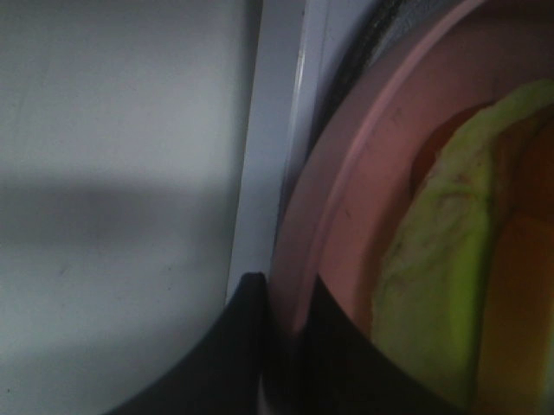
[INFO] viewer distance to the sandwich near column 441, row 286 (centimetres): 13.1
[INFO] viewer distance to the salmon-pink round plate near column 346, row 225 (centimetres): 12.9
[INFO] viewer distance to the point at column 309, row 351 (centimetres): 8.3
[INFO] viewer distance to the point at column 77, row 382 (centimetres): 15.2
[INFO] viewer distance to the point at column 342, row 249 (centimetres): 13.0
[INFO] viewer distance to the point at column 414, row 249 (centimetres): 13.3
